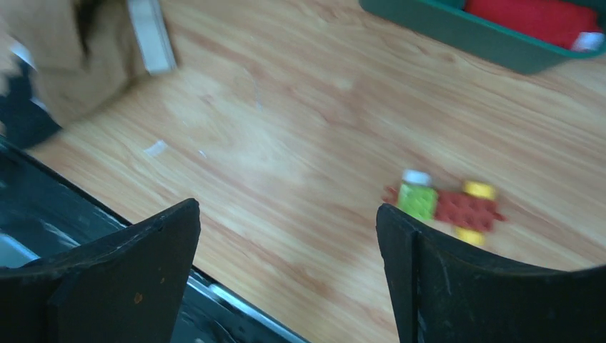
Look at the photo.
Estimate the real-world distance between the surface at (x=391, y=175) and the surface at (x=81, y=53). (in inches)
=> About 16.6 inches.
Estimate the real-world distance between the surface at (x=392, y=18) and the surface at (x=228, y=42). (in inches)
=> About 7.9 inches.
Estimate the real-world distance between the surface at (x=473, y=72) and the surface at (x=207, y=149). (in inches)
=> About 12.8 inches.
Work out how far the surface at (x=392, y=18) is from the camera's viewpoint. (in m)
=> About 0.337 meters.
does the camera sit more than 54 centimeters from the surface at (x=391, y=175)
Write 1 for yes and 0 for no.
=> 0
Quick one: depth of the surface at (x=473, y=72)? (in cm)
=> About 32.9 centimeters.
